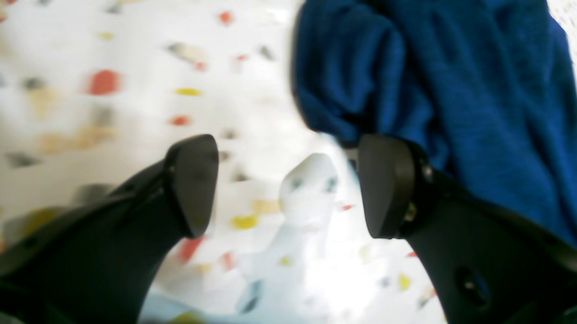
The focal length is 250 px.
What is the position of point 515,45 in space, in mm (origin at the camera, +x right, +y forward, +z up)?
(160, 173, 86)

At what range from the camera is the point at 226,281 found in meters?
0.117

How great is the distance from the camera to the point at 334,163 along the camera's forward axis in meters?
0.138

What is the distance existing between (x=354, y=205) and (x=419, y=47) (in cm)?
9.8

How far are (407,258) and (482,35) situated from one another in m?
0.154

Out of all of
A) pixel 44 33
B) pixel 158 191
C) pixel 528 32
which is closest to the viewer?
pixel 158 191

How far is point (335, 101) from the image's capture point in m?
0.128

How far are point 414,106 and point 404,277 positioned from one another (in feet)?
0.341

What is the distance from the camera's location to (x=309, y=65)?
131mm

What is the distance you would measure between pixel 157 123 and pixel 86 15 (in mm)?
53

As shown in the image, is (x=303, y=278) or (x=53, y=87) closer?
(x=53, y=87)

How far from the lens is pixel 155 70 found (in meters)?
0.109

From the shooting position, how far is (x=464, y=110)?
0.476 ft

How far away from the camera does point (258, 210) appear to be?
123 millimetres

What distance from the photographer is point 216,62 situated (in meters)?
0.118

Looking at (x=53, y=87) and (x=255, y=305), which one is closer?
(x=53, y=87)

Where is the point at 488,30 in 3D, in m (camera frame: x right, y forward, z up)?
(0.129, 0.160, 0.089)

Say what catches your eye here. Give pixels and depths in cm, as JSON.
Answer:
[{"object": "tabletop", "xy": [135, 90], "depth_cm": 10.6}]
